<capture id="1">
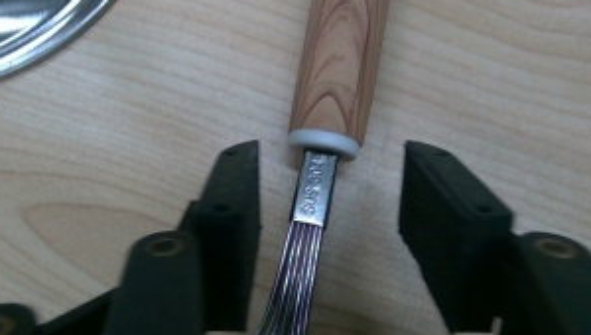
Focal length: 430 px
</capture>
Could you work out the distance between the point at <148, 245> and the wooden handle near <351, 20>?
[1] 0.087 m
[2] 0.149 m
1
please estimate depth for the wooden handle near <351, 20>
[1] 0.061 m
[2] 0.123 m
2
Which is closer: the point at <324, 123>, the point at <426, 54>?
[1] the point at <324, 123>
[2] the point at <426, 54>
1
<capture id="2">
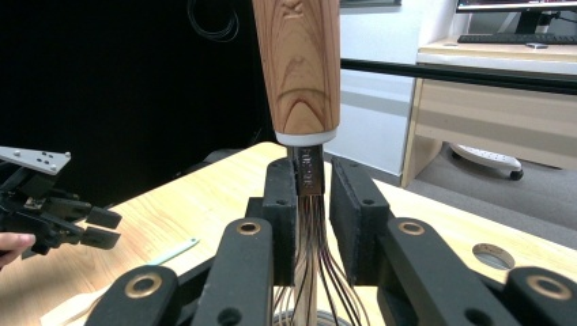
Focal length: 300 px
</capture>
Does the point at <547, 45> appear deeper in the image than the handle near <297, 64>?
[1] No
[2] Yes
2
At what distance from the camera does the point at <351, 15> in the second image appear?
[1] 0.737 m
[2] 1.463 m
2
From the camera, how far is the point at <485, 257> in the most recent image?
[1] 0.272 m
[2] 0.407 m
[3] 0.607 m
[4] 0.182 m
2
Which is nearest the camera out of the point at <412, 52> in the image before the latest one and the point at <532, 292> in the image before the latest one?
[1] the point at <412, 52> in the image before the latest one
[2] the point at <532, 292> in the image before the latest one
2
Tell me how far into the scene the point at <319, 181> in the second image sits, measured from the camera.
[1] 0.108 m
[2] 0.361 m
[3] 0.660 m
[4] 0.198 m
1
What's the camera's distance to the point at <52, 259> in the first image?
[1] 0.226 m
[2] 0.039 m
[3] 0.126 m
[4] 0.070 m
3
